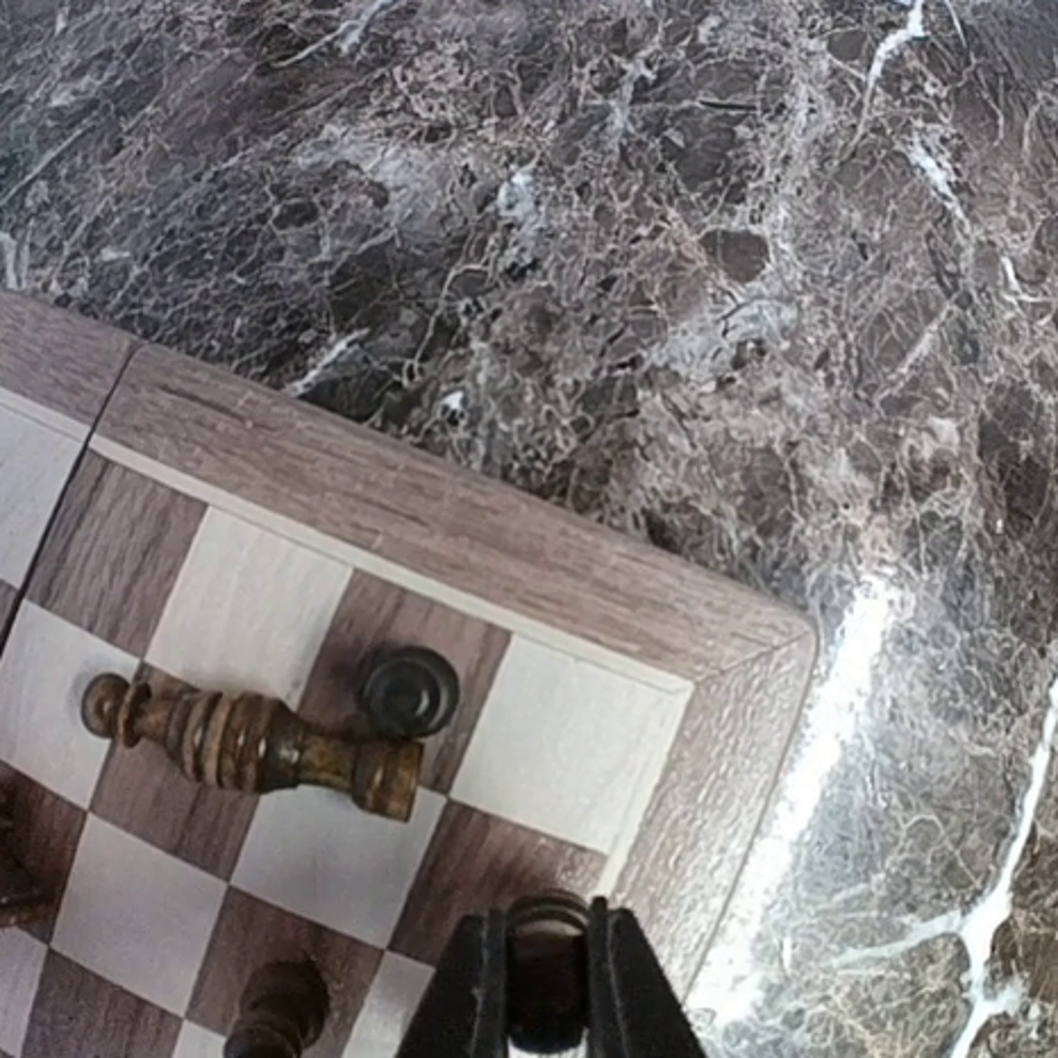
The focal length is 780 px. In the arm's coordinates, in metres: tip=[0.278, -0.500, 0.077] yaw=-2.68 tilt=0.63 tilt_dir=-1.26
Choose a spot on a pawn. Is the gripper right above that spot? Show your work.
Pawn: at (280, 1025)
Going straight down, the gripper lands at: (527, 883)
Offset right in the image ≈ -0.041 m
Offset up in the image ≈ -0.020 m
Image right, in the arm's axes = (cos(yaw), sin(yaw)) = (cos(-2.68), sin(-2.68)) = (-0.895, -0.445)
Image up, in the arm's axes = (-sin(yaw), cos(yaw)) = (0.445, -0.895)
Move = offset right × image right + offset up × image up = -0.041 × (-0.895, -0.445) + (-0.020) × (0.445, -0.895) = (0.028, 0.036) m
Target = tip + move = (0.278, -0.500) + (0.028, 0.036) = (0.306, -0.464) m
Distance to move = √(0.028² + 0.036²) = 0.046 m
Lined up (within 0.02 m)? 0.046 ≥ 0.02, so no
